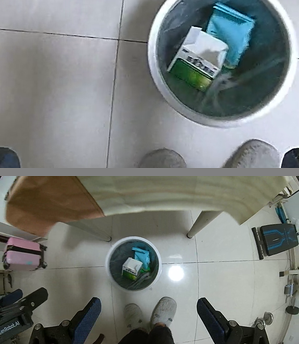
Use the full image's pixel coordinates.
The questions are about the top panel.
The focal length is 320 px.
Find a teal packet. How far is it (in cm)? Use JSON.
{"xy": [232, 29], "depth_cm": 59.6}
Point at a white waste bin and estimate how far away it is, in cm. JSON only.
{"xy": [288, 68], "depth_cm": 48.6}
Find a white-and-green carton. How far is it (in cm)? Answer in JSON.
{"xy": [197, 59], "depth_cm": 58.9}
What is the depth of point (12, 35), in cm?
77.5
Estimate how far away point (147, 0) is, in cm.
76.2
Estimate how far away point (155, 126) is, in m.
0.751
